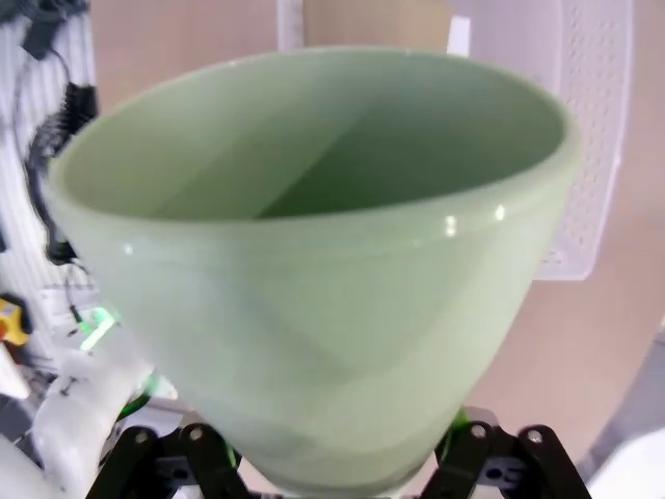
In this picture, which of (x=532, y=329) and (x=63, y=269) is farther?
(x=63, y=269)

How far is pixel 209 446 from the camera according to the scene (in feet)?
0.294

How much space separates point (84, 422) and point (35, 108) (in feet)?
1.463

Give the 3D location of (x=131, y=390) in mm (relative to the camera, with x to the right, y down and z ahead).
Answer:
(-319, 200, 513)

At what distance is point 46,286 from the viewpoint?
53.8 cm

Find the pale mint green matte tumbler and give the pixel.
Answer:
[311, 261]

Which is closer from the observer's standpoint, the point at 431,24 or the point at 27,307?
the point at 431,24

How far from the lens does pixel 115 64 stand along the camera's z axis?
243 millimetres

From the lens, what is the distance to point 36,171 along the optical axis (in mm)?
424

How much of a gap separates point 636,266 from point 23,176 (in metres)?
0.827

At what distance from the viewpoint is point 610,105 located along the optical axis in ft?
0.589

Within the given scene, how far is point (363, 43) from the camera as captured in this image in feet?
0.771

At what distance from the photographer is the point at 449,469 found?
0.264ft

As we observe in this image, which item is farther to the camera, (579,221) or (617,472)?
(617,472)

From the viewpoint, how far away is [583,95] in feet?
0.773

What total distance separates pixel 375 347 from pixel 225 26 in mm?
271

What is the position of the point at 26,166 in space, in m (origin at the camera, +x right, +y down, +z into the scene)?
(-0.461, -0.145, 0.418)

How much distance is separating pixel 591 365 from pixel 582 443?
20.3 cm
